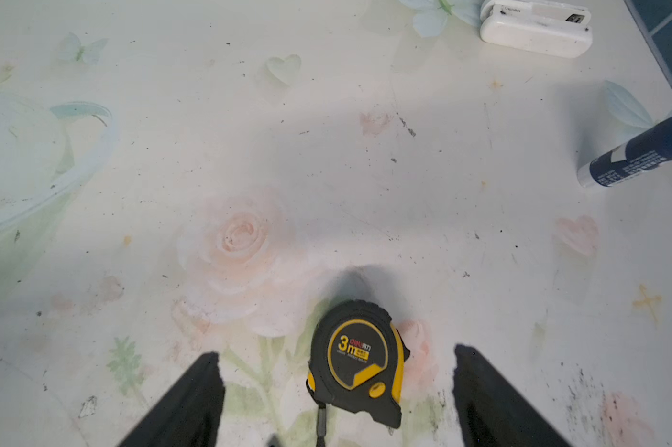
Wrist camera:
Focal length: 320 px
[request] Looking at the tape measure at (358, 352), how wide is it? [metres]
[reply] 0.059 metres
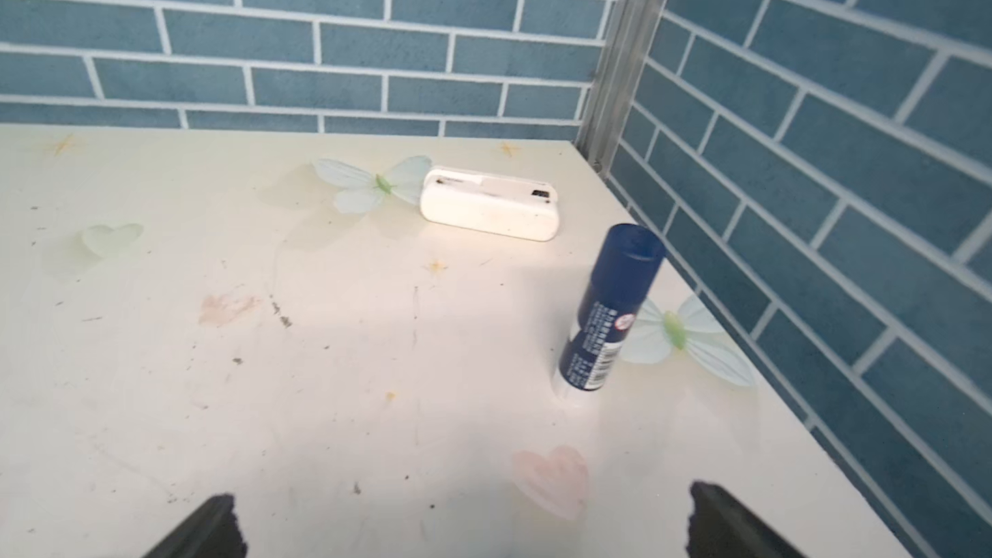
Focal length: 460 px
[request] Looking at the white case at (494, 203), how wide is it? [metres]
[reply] 0.043 metres
